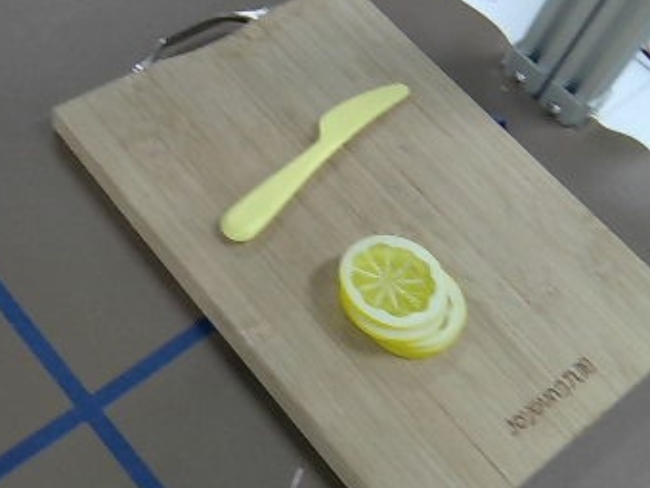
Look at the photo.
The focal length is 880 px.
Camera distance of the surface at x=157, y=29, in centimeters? That's 58.8 cm.
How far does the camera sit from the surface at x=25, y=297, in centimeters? It's 45.8 cm away.
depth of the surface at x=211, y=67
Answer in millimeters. Maybe 558 mm.
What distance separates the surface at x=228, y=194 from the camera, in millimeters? About 507 mm.
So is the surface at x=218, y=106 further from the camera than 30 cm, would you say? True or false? True.
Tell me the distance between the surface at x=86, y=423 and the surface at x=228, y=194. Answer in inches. 6.1 in
